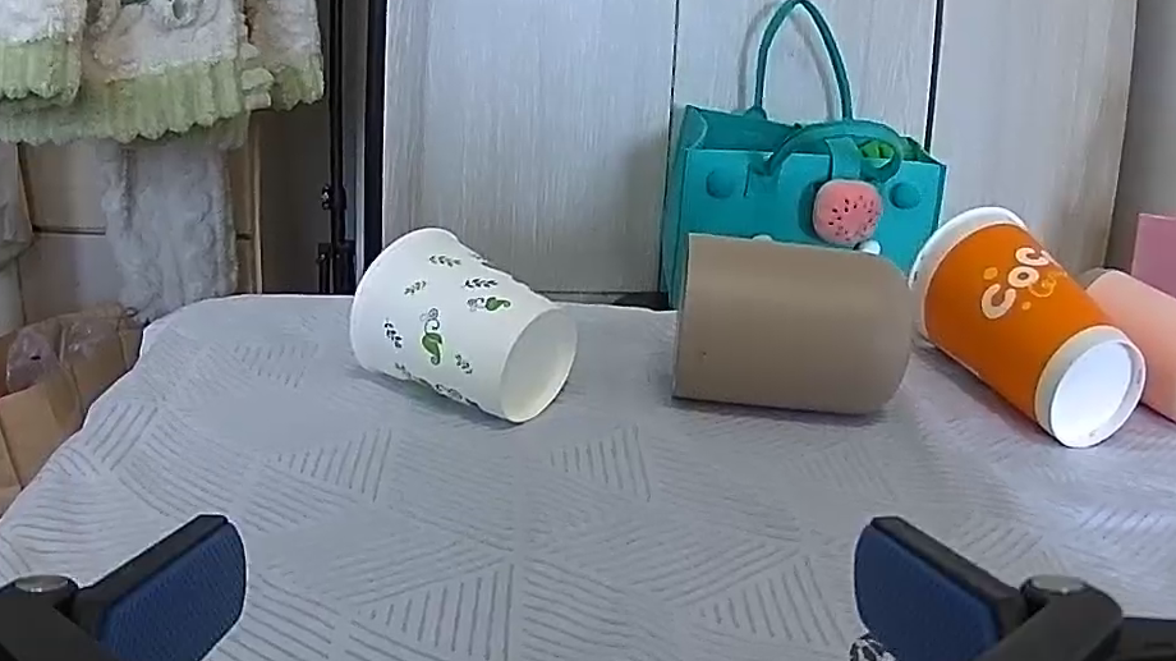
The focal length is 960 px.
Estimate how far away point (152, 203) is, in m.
1.047
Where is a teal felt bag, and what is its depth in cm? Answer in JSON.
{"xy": [744, 173], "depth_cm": 93.6}
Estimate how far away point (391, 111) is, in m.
1.081
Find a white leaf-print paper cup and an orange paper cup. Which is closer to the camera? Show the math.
White leaf-print paper cup: at (439, 317), depth ~ 39.3 cm
Orange paper cup: at (1000, 306), depth ~ 43.6 cm
Compare the depths: 39.3 < 43.6
Closer to the camera: white leaf-print paper cup
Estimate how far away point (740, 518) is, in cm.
33.4
